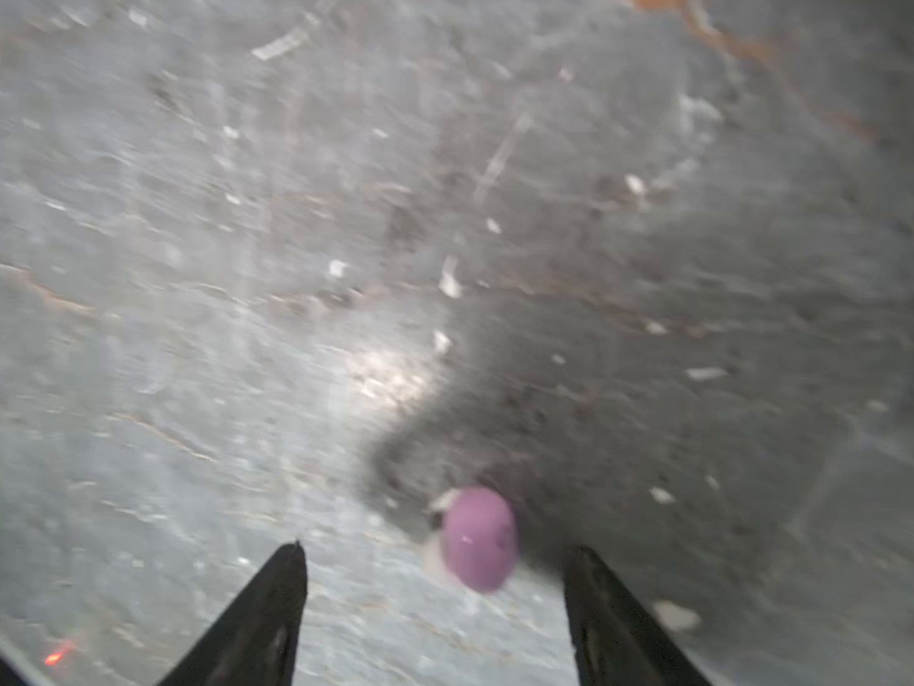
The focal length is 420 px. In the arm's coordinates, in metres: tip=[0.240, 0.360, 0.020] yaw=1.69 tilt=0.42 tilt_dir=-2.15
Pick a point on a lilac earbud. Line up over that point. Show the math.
Lilac earbud: at (481, 548)
Going straight down, the gripper lands at: (451, 548)
Offset right in the picture ~ 0.007 m
Offset up in the picture ~ 0.002 m
Picture right, in the arm's axes = (cos(yaw), sin(yaw)) = (cos(1.69), sin(1.69)) = (-0.119, 0.993)
Picture up, in the arm's axes = (-sin(yaw), cos(yaw)) = (-0.993, -0.119)
Move = offset right * picture right + offset up * picture up = 0.007 * (-0.119, 0.993) + 0.002 * (-0.993, -0.119) = (-0.003, 0.007) m
Target = tip + move = (0.240, 0.360) + (-0.003, 0.007) = (0.237, 0.367) m
Distance to move = sqrt((-0.003)**2 + 0.007**2) = 0.008 m
Lined up to begin with (within 0.02 m)? 0.008 < 0.02, so yes
